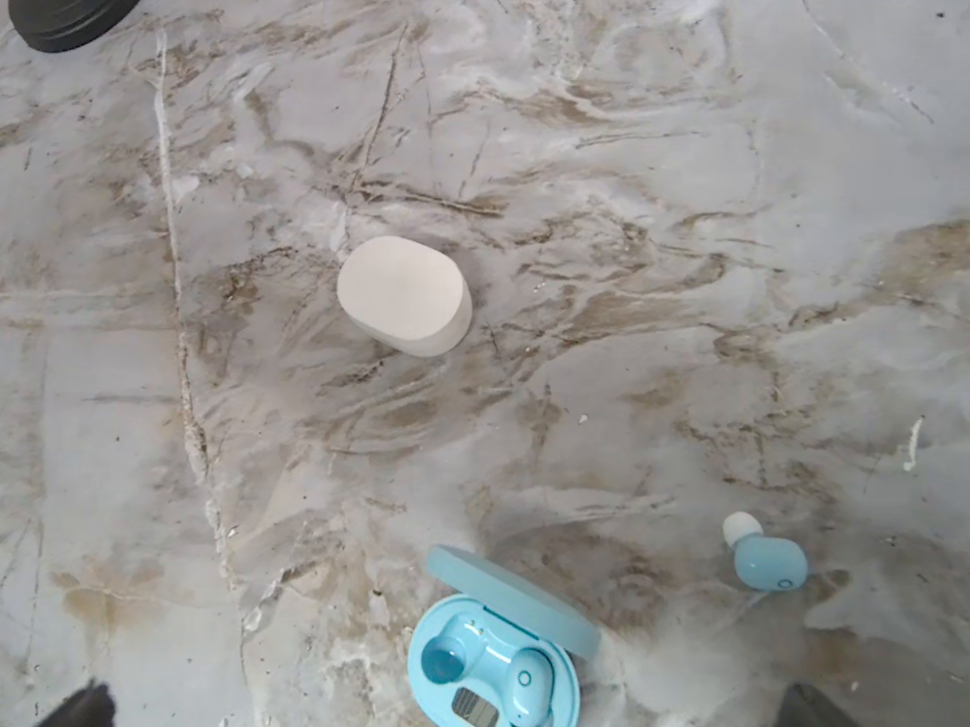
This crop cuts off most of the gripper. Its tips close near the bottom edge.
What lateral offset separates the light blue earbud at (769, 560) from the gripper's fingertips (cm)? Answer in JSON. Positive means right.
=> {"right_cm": 10.3}
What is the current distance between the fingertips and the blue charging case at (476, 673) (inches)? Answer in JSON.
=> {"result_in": 5.4}
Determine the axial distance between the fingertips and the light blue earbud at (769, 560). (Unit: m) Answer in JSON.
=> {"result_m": 0.102}
